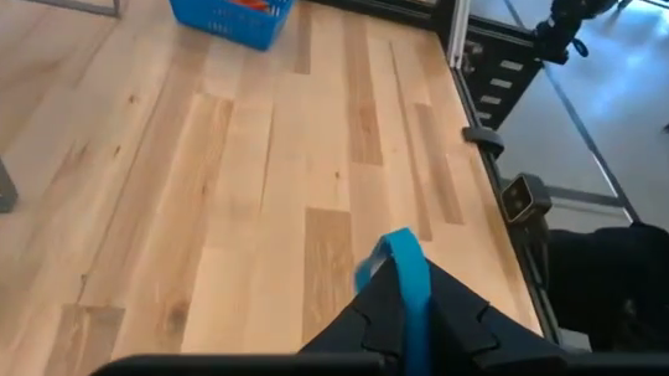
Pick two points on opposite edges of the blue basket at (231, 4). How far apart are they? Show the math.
True span ≈ 15.1 cm
Opposite edges: (172, 13), (289, 13)
Apparent span = 289 - 172 = 117 px
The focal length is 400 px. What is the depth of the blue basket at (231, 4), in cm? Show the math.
Distance from the camera = focal length × true span / apparent span = 400 × 15.1 / 117 = 51.6 cm
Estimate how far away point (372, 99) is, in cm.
55.2
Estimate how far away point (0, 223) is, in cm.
30.5
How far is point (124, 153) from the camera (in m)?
0.379
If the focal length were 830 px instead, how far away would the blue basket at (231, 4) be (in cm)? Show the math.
Distance from the camera = focal length × true span / apparent span = 830 × 15.1 / 117 = 107.1 cm
